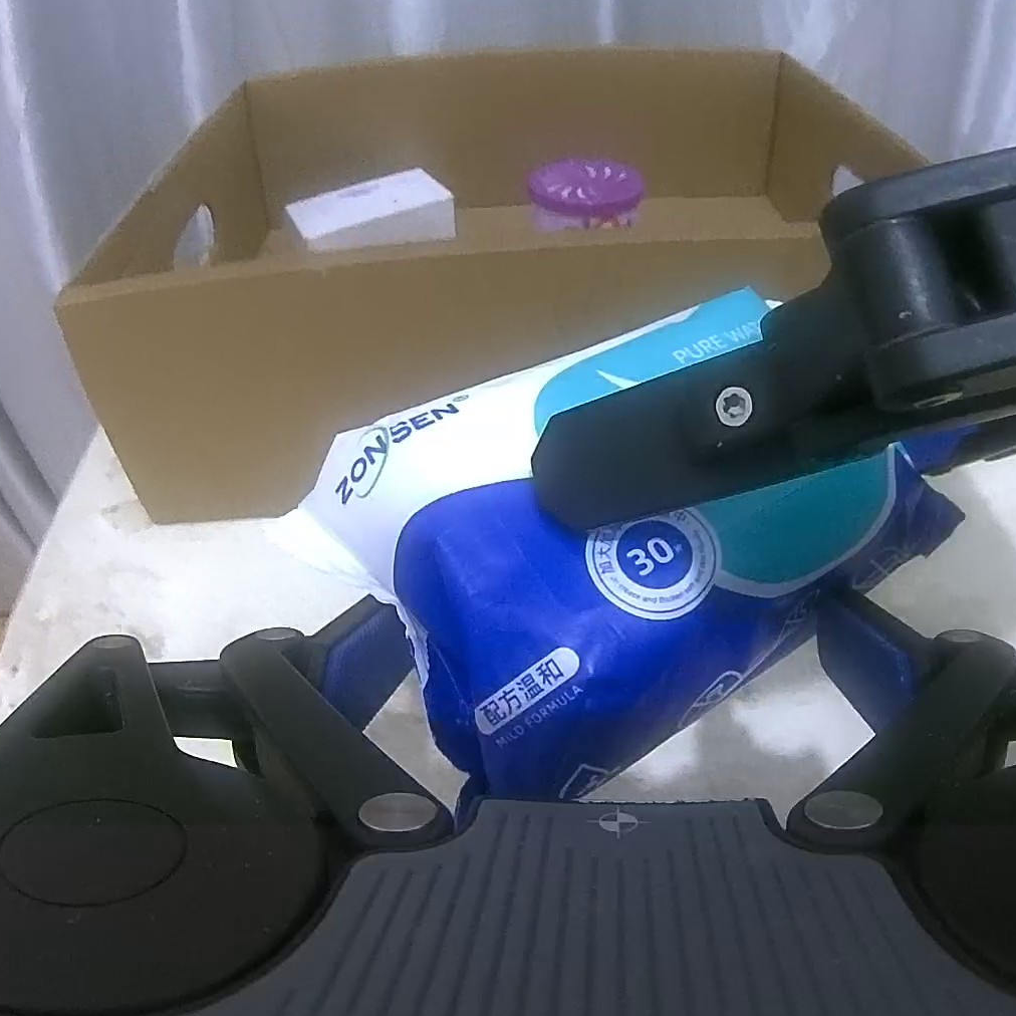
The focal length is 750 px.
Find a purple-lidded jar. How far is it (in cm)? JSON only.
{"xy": [571, 194], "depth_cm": 41.4}
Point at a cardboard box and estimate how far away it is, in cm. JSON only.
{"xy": [220, 375], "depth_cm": 25.5}
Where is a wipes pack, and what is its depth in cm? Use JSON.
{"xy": [566, 652], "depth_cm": 10.4}
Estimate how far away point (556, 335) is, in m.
0.27
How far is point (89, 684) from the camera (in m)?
0.07
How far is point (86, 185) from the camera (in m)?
0.47
